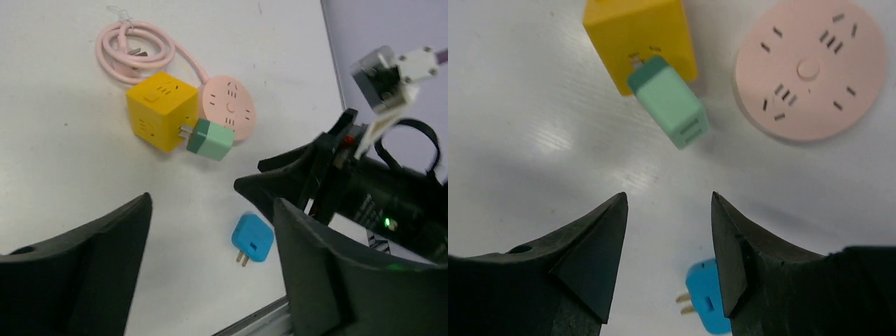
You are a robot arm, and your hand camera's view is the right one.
how far is the green plug at (670, 104) away from the gripper tips
Use inches. -> 2.0 inches from the fingertips.
